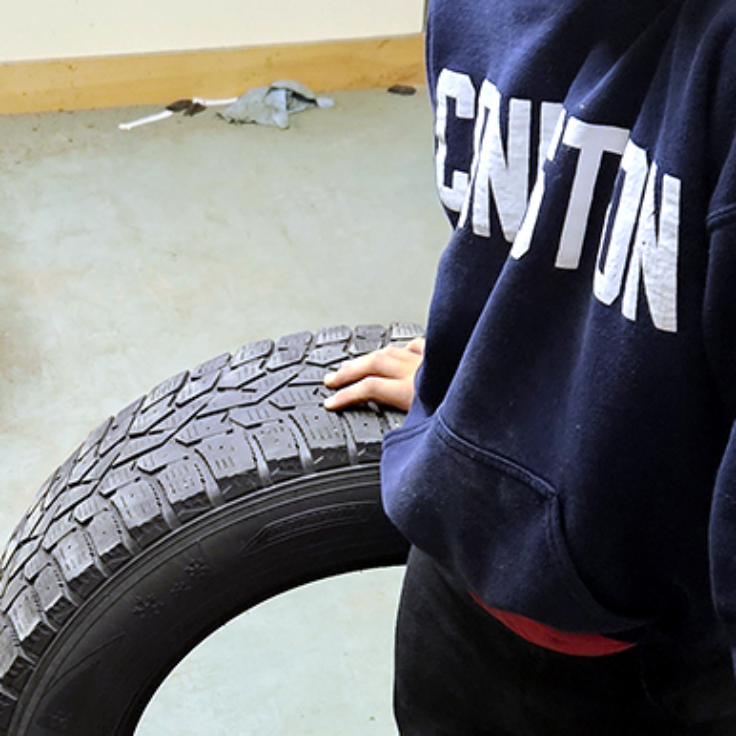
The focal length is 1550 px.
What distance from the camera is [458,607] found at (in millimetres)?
1107

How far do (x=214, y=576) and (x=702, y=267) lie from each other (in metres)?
0.55

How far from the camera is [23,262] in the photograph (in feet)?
8.69

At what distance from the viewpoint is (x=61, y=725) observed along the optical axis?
1.20 metres

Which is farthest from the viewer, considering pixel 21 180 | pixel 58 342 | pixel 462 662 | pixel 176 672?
pixel 21 180

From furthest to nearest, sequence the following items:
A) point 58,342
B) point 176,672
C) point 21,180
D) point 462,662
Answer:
point 21,180 → point 58,342 → point 176,672 → point 462,662

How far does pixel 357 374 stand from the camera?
1.28 metres

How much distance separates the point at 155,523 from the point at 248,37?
222cm

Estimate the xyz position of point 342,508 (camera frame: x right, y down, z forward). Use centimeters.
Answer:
(-2, 11, 122)

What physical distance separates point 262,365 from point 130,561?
22 centimetres

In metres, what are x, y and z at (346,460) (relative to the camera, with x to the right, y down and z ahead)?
(-0.02, 0.07, 1.22)

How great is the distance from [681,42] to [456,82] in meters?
0.20

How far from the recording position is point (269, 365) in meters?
1.32

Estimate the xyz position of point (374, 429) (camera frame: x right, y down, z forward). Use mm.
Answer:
(5, 49, 1240)

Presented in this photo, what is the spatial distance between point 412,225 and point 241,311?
44 cm

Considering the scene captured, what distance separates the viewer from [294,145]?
3094 millimetres

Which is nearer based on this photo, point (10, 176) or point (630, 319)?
point (630, 319)

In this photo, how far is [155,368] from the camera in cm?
237

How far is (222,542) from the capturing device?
1209mm

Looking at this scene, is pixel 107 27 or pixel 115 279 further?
pixel 107 27

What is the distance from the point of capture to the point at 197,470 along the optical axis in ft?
4.01

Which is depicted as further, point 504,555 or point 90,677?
point 90,677

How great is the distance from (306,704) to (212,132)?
160cm
